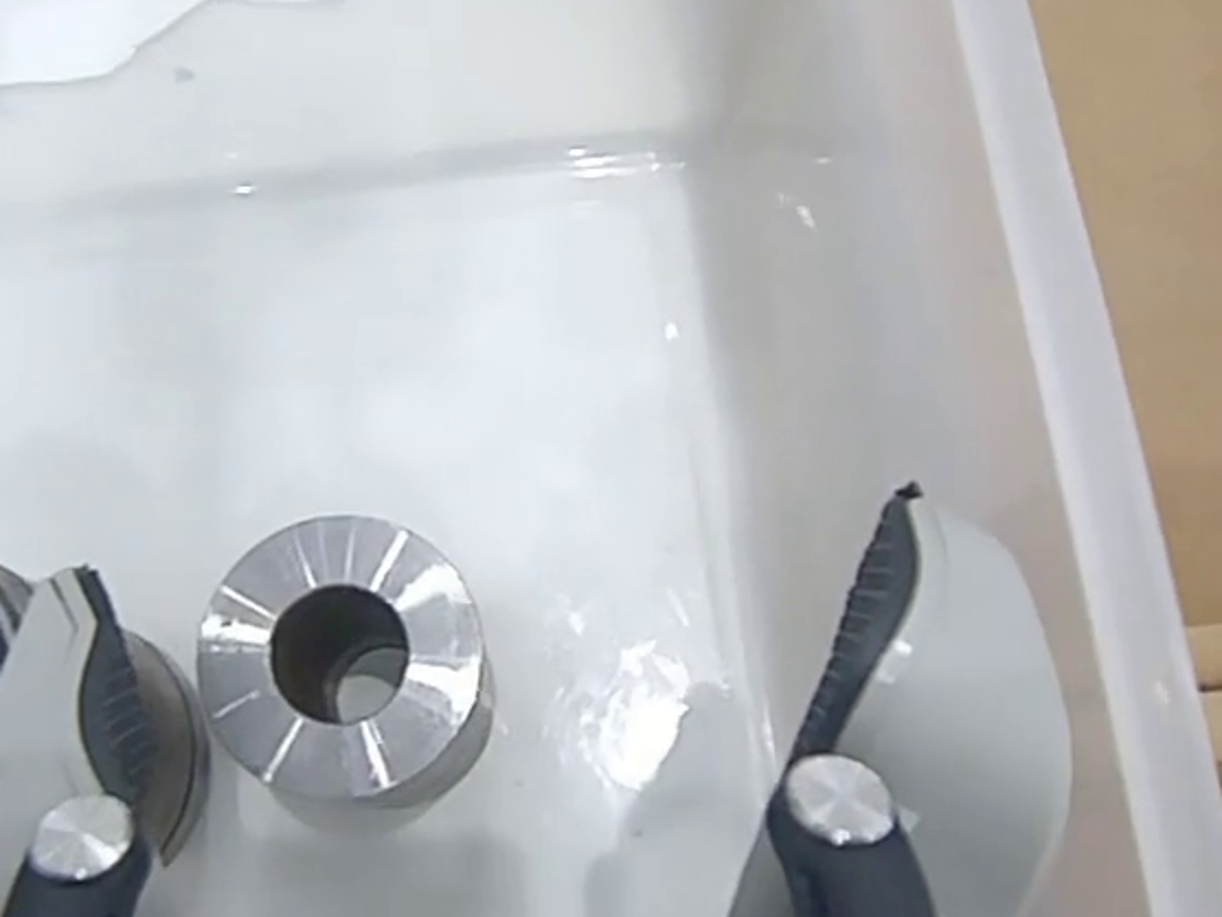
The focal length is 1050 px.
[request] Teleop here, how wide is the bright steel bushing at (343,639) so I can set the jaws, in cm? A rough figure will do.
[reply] Probably around 4 cm.
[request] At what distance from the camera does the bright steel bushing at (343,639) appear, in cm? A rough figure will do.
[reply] It's 15 cm away.
